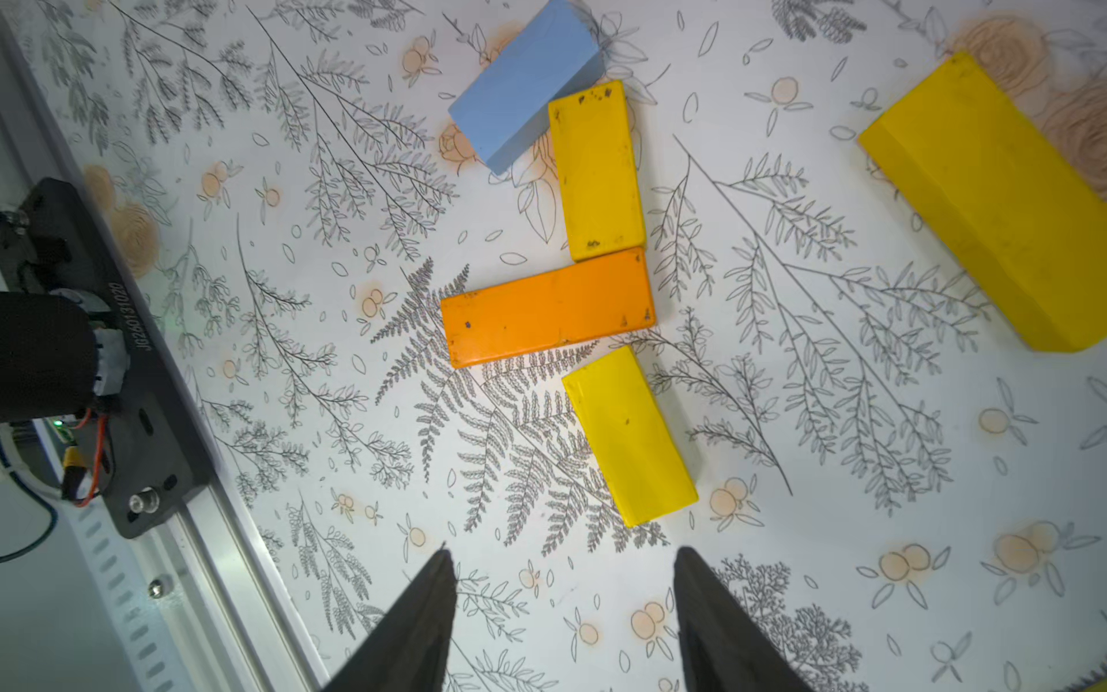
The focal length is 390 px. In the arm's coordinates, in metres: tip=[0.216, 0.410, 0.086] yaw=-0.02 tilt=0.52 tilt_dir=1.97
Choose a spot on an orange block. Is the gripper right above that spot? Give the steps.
Orange block: pixel (586, 301)
Going straight down, the gripper lands at: (598, 478)
Gap right in the image ≈ -0.003 m
Gap up in the image ≈ 0.069 m
Image right, in the arm's axes = (cos(yaw), sin(yaw)) = (cos(-0.02), sin(-0.02)) = (1.000, -0.020)
Image up, in the arm's axes = (-sin(yaw), cos(yaw)) = (0.020, 1.000)
Move = gap right × image right + gap up × image up = -0.003 × (1.000, -0.020) + 0.069 × (0.020, 1.000) = (-0.002, 0.069) m
New position = tip + move = (0.216, 0.410) + (-0.002, 0.069) = (0.214, 0.479) m
Distance to move = √((-0.002)² + 0.069²) = 0.069 m
Lined up (within 0.02 m)? 0.069 ≥ 0.02, so no
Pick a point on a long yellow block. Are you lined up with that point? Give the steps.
Long yellow block: pixel (590, 126)
Going straight down, the gripper lands at: (598, 478)
Gap right in the image ≈ -0.002 m
Gap up in the image ≈ 0.131 m
Image right, in the arm's axes = (cos(yaw), sin(yaw)) = (cos(-0.02), sin(-0.02)) = (1.000, -0.020)
Image up, in the arm's axes = (-sin(yaw), cos(yaw)) = (0.020, 1.000)
Move = gap right × image right + gap up × image up = -0.002 × (1.000, -0.020) + 0.131 × (0.020, 1.000) = (0.001, 0.131) m
New position = tip + move = (0.216, 0.410) + (0.001, 0.131) = (0.217, 0.541) m
Distance to move = √(0.001² + 0.131²) = 0.131 m
Lined up (within 0.02 m)? 0.131 ≥ 0.02, so no
